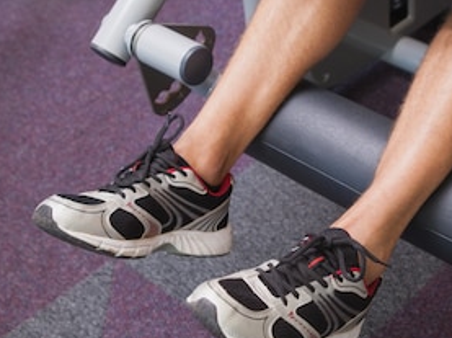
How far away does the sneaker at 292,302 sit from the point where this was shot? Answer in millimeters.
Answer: 1597 mm.
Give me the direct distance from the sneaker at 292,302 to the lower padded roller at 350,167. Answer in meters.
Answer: 0.225 m.
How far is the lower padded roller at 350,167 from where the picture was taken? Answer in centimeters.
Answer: 172.0 cm.
